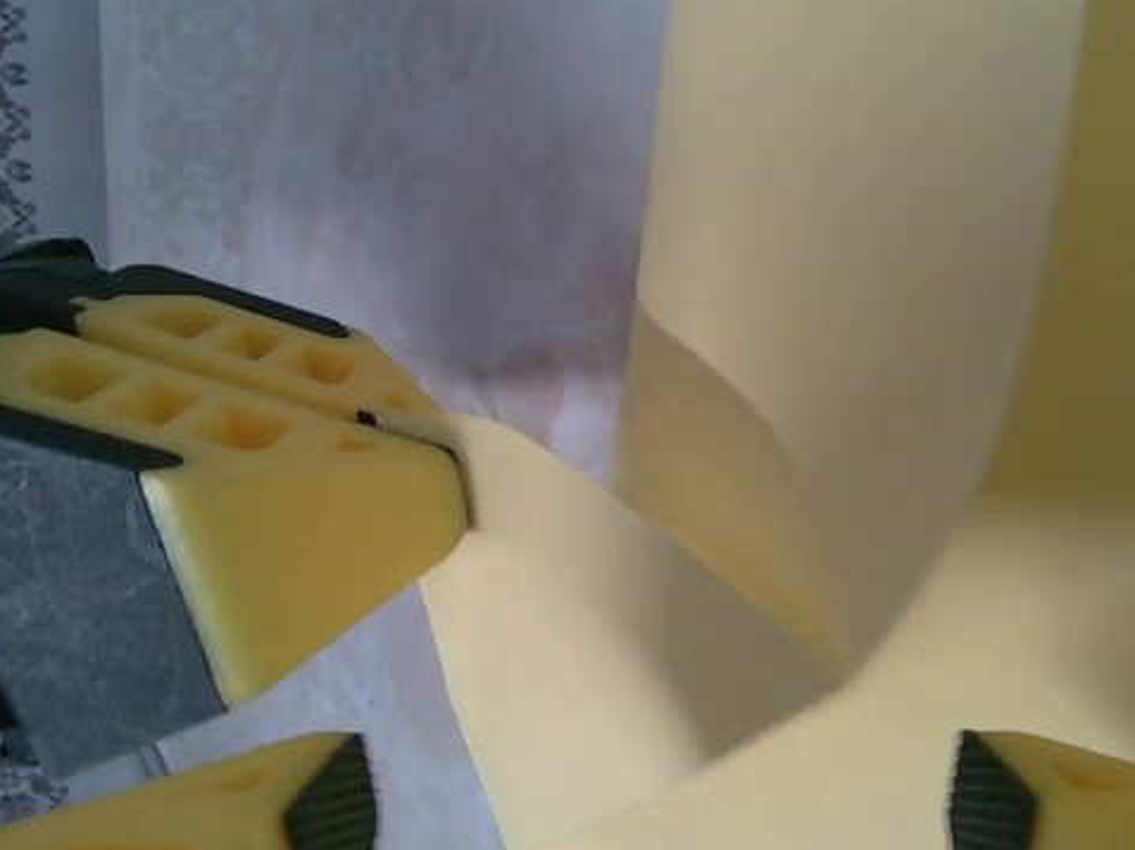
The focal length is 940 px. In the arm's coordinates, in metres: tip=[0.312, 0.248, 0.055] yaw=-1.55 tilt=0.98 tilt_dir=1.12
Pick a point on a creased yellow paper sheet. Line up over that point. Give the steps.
Creased yellow paper sheet: pixel (910, 201)
Where the gripper would land: (933, 687)
Gap right in the image ≈ -0.004 m
Gap up in the image ≈ 0.062 m
Image right, in the arm's axes = (cos(yaw), sin(yaw)) = (cos(-1.55), sin(-1.55)) = (0.021, -1.000)
Image up, in the arm's axes = (-sin(yaw), cos(yaw)) = (1.000, 0.021)
Move = gap right · image right + gap up · image up = -0.004 · (0.021, -1.000) + 0.062 · (1.000, 0.021) = (0.062, 0.005) m
Goal = tip + move = (0.312, 0.248) + (0.062, 0.005) = (0.374, 0.253) m
Length of the move = √(0.062² + 0.005²) = 0.062 m
Lined up to begin with (within 0.02 m)? 0.062 ≥ 0.02, so no
